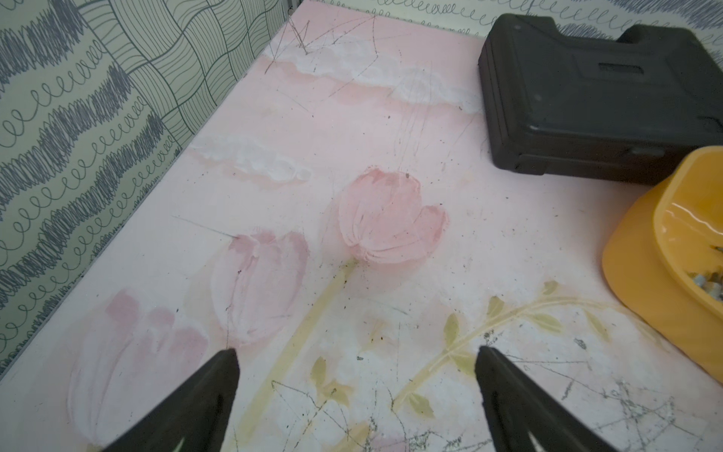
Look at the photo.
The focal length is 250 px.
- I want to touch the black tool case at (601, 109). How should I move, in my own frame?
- Head 9.0 inches to the right, 2.7 inches up and 7.6 inches forward.
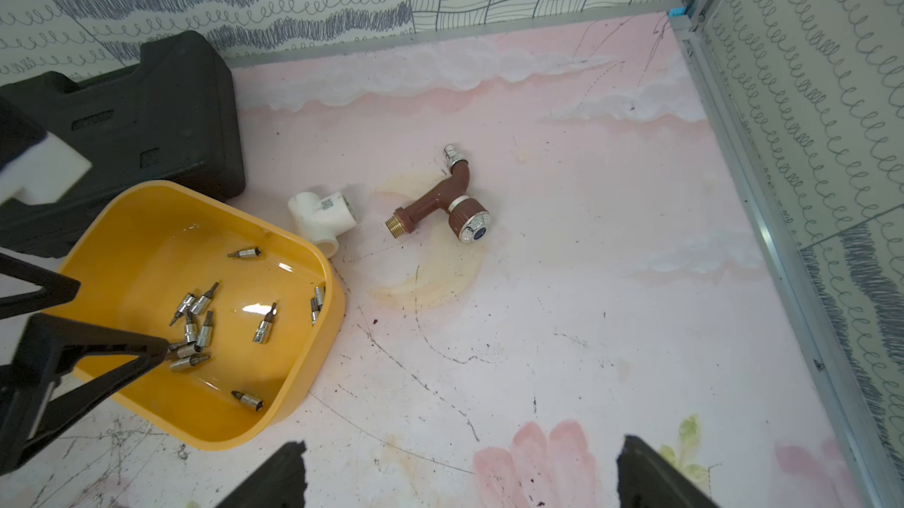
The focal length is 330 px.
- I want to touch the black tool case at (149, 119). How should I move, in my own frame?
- Head 12.6 inches to the left, 2.4 inches up and 11.9 inches forward.
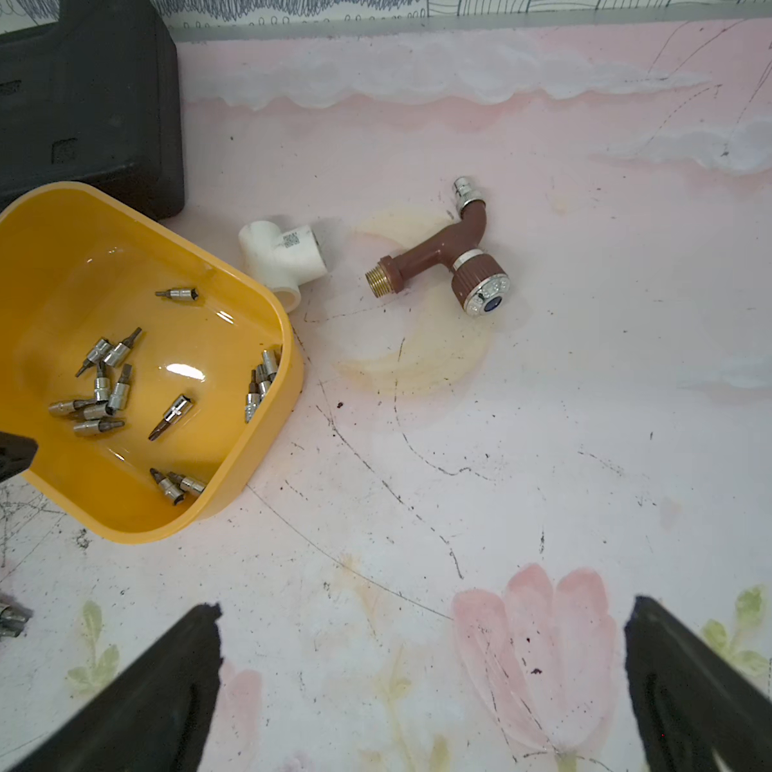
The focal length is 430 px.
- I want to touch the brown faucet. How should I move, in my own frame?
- Head 0.9 inches to the right, 0.9 inches up and 10.5 inches forward.
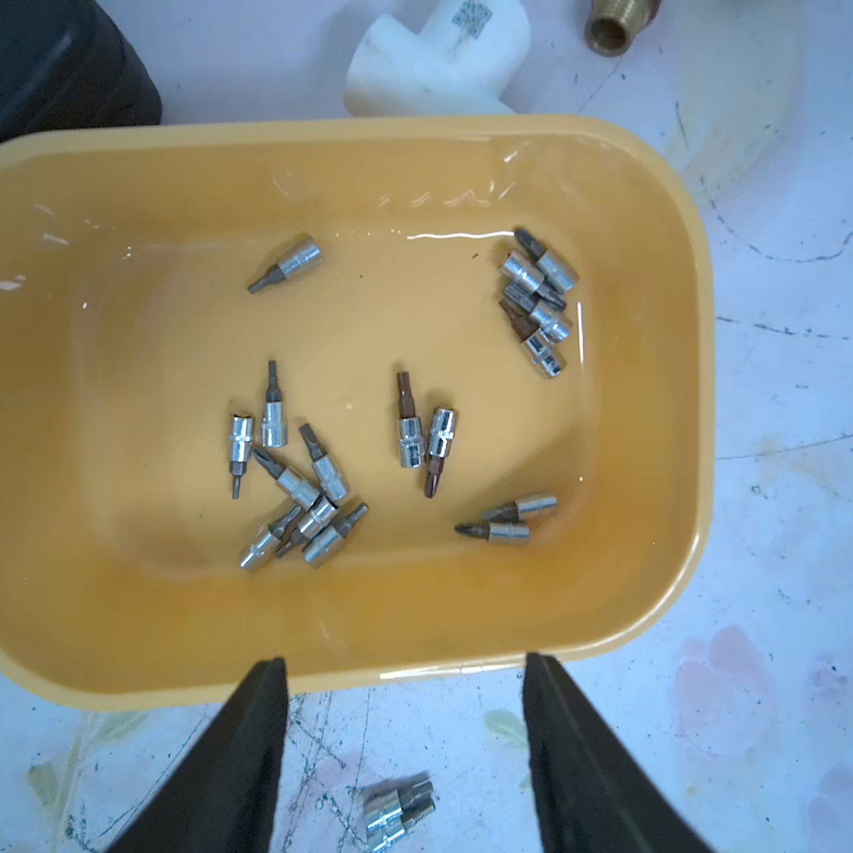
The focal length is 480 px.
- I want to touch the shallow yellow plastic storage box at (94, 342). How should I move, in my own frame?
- Head 5.0 inches to the left, 1.0 inches up and 5.0 inches forward.
